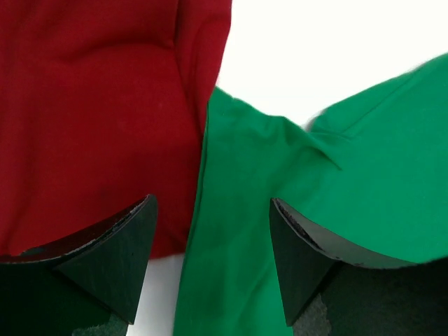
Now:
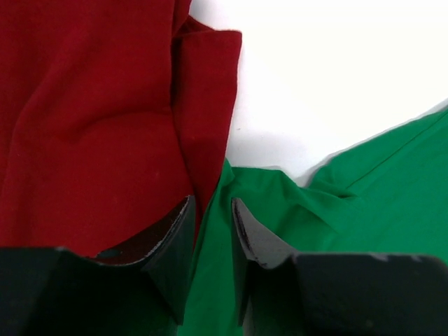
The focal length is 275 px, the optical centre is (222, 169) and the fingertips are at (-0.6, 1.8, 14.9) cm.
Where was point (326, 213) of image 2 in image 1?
[331, 149]
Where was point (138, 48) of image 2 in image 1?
out of view
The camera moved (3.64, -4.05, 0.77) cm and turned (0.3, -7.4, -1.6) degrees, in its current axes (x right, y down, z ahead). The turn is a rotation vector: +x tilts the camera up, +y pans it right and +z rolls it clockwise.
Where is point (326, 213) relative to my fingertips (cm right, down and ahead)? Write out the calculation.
Same point in image 1: (331, 149)
Lens distortion: small
With the camera's turn undone = (331, 149) rotated by (-0.3, 7.4, 1.6) degrees = (375, 153)
Disparity in y = 153 - 213 = -60 px
Pixels from centre = 153 - 169 = -16 px
Depth = (focal length * move down - pixels from centre * move ahead) / disparity = (275 * (-4.05) - (-16) * 0.77) / (-60) = (-1113.75 - (-12.32)) / (-60) = -1101.43 / (-60) = 18.4 cm
Right of the camera = (x - centre x) * depth / focal length = (326 - 222) * 18.4 / 275 = 7.0 cm
Down from the camera = (y - centre y) * depth / focal length = (213 - 169) * 18.4 / 275 = 2.9 cm
Offset = (right, down, depth) - fingertips = (7.0, 2.9, 18.4) - (-0.6, 1.8, 14.9) = (7.6, 1.1, 3.5) cm
Between the fingers? no
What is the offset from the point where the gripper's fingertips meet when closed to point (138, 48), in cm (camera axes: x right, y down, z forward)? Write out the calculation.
Same point in image 1: out of view, so can't triangulate
Depth by eye: about 15.0 cm
Right of the camera: about -4.7 cm
Down from the camera: about -6.7 cm
Offset = (right, down, depth) - fingertips = (-4.7, -6.7, 15.0) - (-0.6, 1.8, 14.9) = (-4.1, -8.5, 0.1) cm
Between the fingers? no
